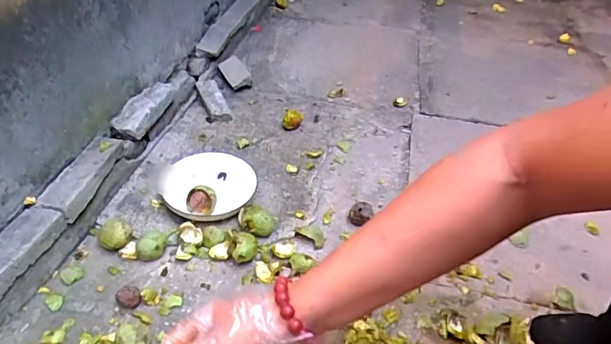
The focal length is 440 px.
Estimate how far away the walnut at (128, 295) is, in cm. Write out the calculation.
Endpoints: (115, 297), (141, 297)
True size ≈ 3.8 cm
Size in the image = 141 − 115 = 26 px
Depth = focal length × true size / size in the image = 440 × 3.8 / 26 = 64.3 cm
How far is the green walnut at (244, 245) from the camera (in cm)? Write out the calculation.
Endpoints: (242, 231), (242, 263)
True size ≈ 5.2 cm
Size in the image = 263 − 231 = 32 px
Depth = focal length × true size / size in the image = 440 × 5.2 / 32 = 71.5 cm
